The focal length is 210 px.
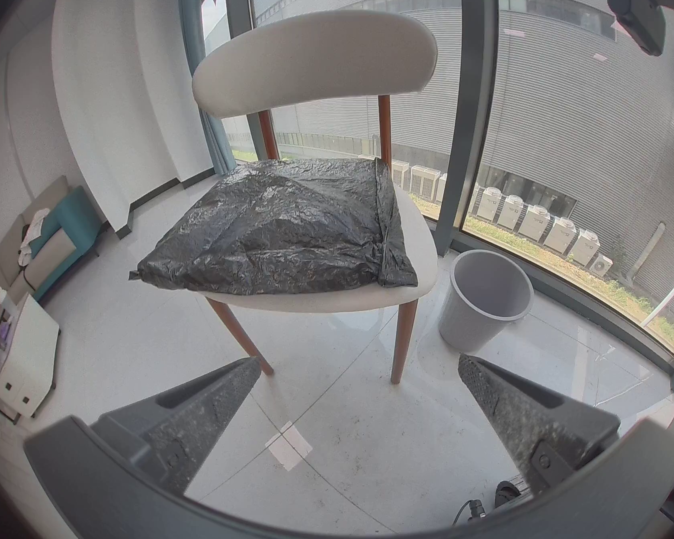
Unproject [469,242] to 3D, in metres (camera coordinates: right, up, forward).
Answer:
(0.565, 0.110, 0.781)

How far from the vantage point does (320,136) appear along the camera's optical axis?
1110 mm

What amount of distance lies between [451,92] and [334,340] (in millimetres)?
947

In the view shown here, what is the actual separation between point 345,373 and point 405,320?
0.340 meters

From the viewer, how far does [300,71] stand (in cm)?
32.3

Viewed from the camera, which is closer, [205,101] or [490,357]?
[205,101]

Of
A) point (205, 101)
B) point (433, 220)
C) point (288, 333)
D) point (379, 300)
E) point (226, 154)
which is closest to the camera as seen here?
point (379, 300)

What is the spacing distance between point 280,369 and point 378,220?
54.0cm

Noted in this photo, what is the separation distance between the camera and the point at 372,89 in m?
0.335

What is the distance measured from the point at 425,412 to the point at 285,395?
0.385 meters

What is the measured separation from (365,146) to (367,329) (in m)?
0.866

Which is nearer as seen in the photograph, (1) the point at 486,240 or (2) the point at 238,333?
(2) the point at 238,333

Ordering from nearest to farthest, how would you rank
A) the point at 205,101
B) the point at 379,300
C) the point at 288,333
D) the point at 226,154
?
1. the point at 379,300
2. the point at 205,101
3. the point at 288,333
4. the point at 226,154

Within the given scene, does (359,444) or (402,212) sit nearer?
(402,212)

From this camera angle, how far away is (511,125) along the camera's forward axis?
45.3 cm

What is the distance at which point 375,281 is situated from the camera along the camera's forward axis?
8.96 inches

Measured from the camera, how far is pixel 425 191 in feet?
2.832

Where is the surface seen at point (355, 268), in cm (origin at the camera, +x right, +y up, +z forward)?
(2.0, 0.1, 21.7)

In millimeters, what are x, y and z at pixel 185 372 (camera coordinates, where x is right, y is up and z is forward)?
(-522, -355, 586)

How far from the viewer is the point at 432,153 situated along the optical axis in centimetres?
72.6

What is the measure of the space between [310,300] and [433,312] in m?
0.565

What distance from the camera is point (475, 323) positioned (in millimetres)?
418

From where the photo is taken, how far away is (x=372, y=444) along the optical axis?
1.401 ft
